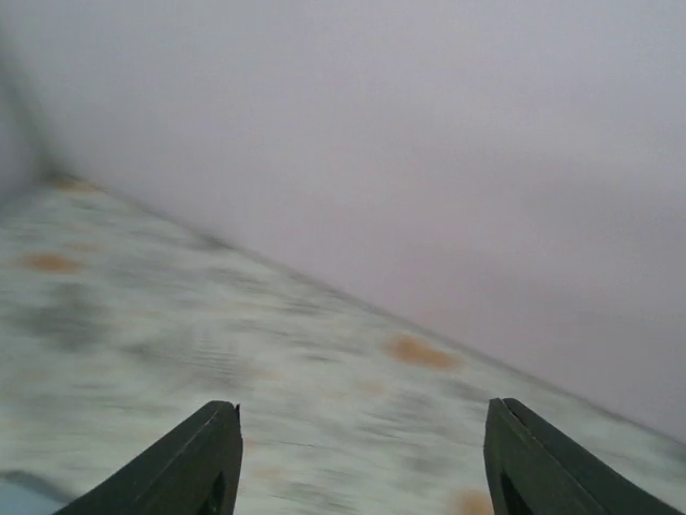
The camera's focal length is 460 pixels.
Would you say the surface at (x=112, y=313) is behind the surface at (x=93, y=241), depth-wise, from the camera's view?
no
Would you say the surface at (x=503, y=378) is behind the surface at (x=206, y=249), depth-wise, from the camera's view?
no
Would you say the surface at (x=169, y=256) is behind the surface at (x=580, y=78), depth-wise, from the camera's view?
yes
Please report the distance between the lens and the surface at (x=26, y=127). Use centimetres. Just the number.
69.3
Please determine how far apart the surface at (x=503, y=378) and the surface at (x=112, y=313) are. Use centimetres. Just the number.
46.0
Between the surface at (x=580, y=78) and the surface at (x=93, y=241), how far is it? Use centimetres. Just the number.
61.9
